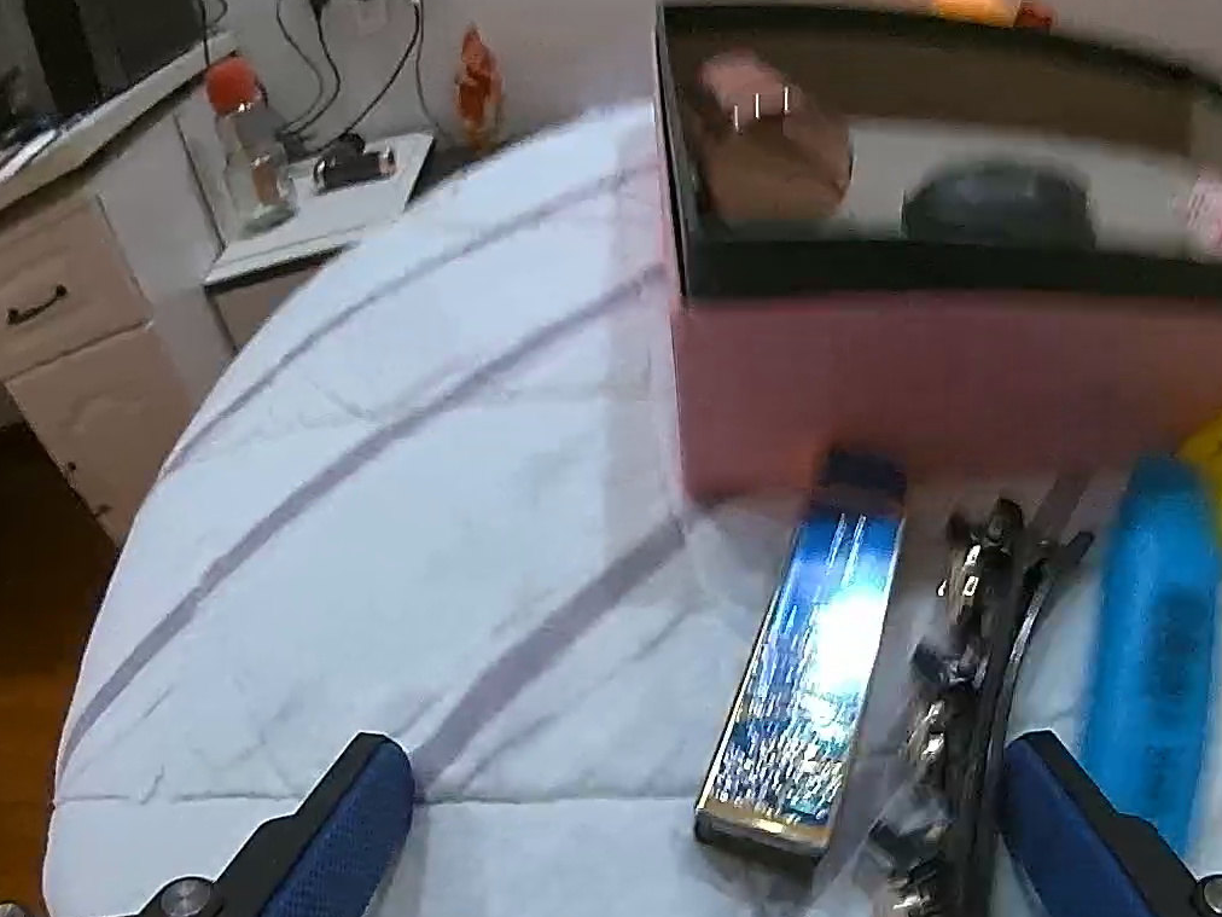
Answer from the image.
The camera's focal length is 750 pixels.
(1) Which side edge, left or right, would the shiny blue packet at (806, 667) leave the frame through if it took the longest horizontal path out?
Solution: Left.
(2) Would cropping away the right half of the photo leave the shiny blue packet at (806, 667) in it?
Solution: No.
